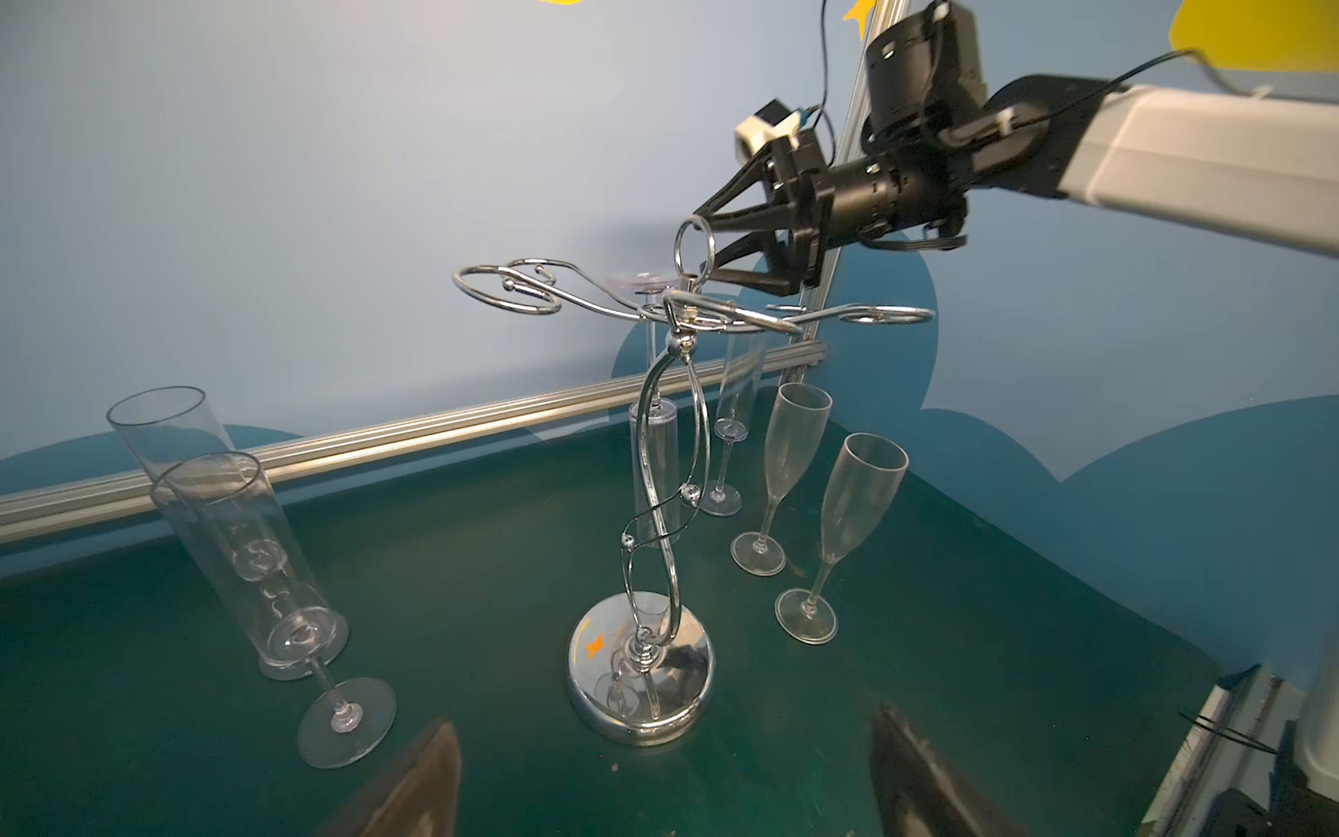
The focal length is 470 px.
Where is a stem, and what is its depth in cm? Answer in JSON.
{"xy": [760, 545], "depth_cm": 58.4}
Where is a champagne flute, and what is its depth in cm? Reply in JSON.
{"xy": [862, 483], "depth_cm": 39.3}
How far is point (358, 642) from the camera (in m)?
0.441
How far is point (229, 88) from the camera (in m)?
0.388
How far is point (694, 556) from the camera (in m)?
0.568
